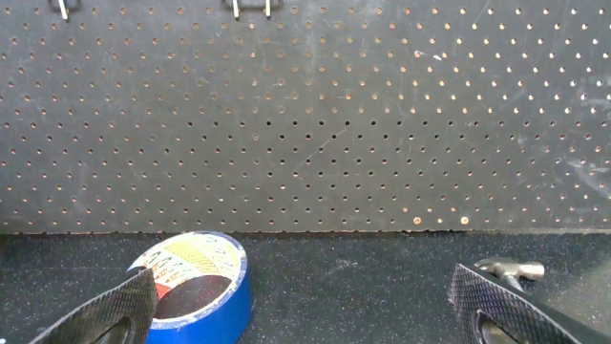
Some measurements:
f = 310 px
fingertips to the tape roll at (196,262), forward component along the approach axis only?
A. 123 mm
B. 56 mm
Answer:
A
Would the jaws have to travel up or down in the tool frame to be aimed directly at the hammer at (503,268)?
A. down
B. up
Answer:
A
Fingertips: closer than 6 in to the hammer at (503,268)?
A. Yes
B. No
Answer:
B
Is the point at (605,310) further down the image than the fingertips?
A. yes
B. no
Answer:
A
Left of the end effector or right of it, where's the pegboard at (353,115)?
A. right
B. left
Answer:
A
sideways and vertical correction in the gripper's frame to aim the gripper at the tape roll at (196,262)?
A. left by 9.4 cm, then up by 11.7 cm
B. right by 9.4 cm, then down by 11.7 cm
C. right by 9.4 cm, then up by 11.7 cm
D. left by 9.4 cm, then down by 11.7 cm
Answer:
D
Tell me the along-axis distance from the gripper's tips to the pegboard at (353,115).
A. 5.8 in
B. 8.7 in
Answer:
B
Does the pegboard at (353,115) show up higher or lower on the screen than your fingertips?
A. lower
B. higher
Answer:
B
